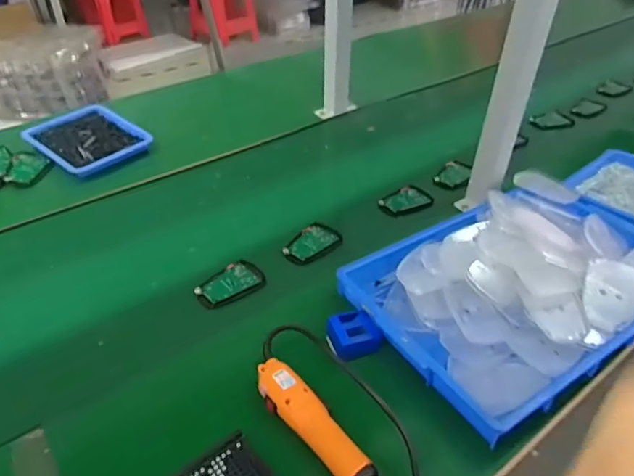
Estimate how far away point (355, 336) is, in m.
0.598
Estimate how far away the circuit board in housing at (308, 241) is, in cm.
78.4
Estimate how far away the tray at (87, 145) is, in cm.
100.5
